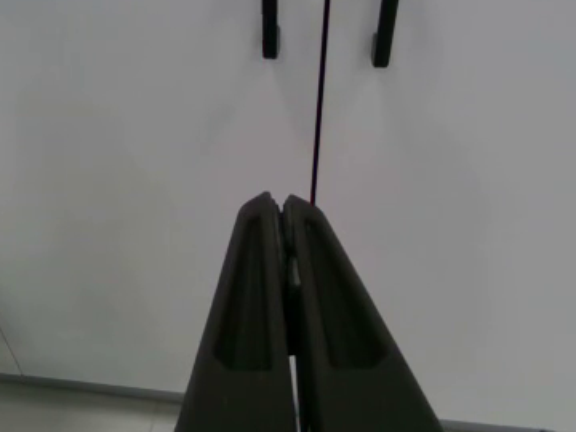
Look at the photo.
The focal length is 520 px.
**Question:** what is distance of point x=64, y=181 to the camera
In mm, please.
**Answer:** 465 millimetres

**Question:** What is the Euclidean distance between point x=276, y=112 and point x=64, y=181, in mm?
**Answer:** 209 millimetres

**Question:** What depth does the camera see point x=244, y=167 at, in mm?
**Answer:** 436 millimetres

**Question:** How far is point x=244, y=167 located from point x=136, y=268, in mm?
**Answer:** 174 millimetres

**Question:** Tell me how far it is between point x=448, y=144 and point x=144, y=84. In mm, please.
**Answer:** 236 millimetres

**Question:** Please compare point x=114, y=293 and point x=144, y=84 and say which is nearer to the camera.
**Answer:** point x=144, y=84

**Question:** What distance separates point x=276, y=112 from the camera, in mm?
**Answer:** 403 millimetres

